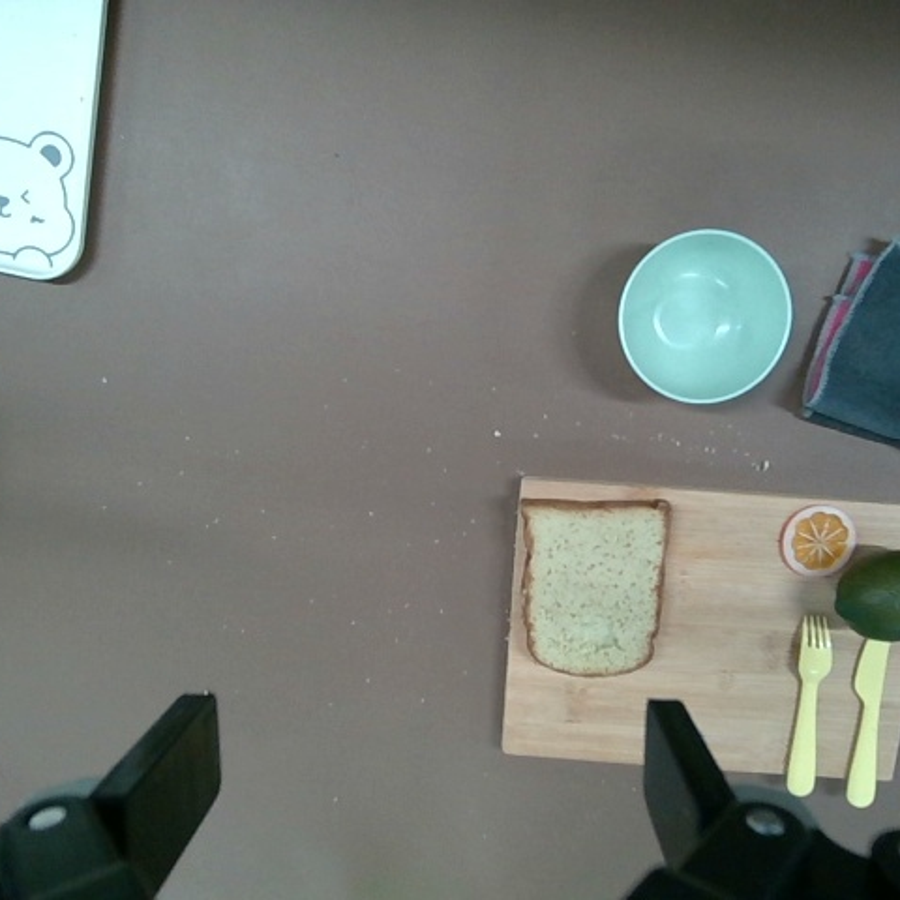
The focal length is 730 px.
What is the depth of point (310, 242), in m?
0.561
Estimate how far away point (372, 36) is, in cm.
53.4
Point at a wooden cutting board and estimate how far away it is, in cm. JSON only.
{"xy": [726, 657], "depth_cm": 58.9}
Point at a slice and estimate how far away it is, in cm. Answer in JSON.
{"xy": [597, 552], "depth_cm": 55.8}
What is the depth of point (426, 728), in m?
0.625
